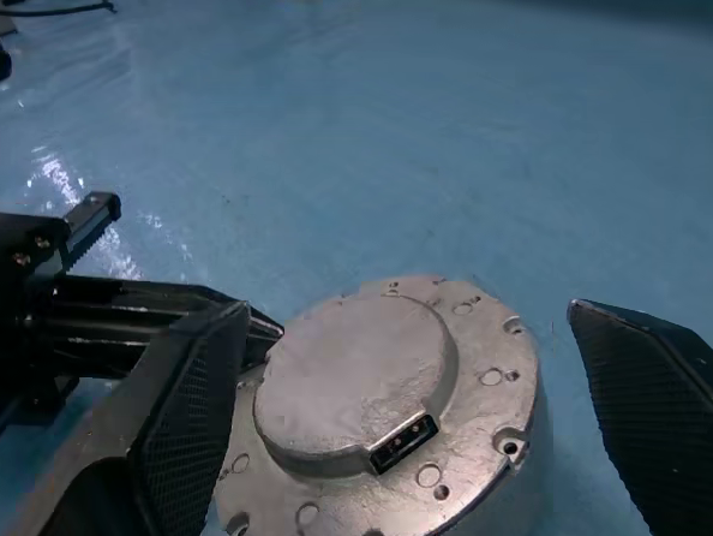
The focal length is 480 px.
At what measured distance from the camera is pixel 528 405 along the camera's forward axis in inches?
4.20

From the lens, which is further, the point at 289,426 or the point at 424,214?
the point at 424,214

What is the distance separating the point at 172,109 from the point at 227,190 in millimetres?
135

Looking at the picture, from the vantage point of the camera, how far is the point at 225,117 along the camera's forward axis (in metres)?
0.343

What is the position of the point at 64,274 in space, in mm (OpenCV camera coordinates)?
(-99, 2, 159)

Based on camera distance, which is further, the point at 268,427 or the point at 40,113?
the point at 40,113

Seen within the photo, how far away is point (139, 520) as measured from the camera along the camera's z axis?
0.199ft

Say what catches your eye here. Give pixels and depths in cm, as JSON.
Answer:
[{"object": "housing", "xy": [385, 418], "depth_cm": 10.7}]

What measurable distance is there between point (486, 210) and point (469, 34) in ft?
0.784

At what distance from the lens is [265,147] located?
1.006ft

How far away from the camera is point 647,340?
0.249 ft

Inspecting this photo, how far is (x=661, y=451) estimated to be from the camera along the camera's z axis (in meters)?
0.072

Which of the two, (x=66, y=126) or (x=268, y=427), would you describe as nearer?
(x=268, y=427)

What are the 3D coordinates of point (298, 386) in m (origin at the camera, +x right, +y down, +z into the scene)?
(-0.015, 0.030, 0.120)

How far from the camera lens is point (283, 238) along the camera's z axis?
0.240m

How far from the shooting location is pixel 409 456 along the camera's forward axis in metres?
0.105

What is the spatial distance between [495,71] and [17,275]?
0.321 meters

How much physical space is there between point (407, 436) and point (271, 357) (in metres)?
0.045
